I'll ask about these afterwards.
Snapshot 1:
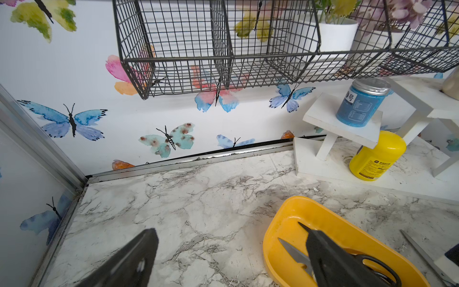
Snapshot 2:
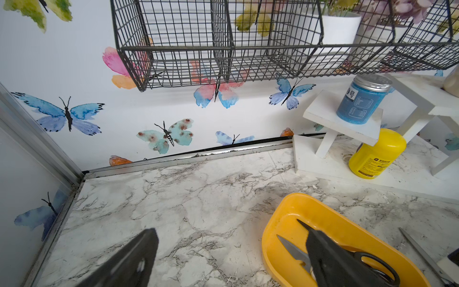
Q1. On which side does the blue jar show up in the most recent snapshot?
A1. Right

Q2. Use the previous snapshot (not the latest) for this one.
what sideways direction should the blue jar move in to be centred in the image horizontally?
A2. Left

